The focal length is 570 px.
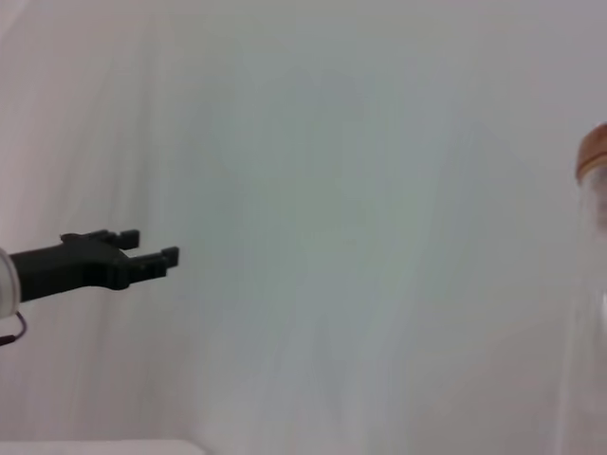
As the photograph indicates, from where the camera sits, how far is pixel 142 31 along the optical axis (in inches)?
37.73

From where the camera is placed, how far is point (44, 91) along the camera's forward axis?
1.23m

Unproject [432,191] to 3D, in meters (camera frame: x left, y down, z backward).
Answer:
(-0.111, -0.034, -0.519)

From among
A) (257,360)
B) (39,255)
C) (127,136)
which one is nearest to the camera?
(39,255)

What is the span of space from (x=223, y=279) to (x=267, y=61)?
10.78 inches

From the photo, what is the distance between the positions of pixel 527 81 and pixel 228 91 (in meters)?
0.40

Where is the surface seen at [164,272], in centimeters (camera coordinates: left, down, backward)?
(10.8, 3.2, -42.8)

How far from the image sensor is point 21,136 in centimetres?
126.8

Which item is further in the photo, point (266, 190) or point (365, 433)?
point (266, 190)

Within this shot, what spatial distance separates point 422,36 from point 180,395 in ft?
1.62

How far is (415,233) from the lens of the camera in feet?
1.72

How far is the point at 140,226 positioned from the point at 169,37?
29.7 cm

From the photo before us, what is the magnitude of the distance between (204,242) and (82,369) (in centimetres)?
32.2

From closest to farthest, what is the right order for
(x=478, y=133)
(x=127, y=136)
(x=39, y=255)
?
(x=39, y=255)
(x=478, y=133)
(x=127, y=136)

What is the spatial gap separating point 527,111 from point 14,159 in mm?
1151

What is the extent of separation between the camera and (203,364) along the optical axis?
686 millimetres

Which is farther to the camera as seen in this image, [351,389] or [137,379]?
[137,379]

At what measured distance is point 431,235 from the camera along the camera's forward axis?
0.51 m

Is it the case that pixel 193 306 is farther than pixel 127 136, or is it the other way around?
pixel 127 136

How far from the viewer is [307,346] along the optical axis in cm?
58.5

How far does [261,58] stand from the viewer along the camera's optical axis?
0.72 m

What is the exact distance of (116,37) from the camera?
3.366 feet

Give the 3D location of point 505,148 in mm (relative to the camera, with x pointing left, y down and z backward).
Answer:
(-163, -68, -484)
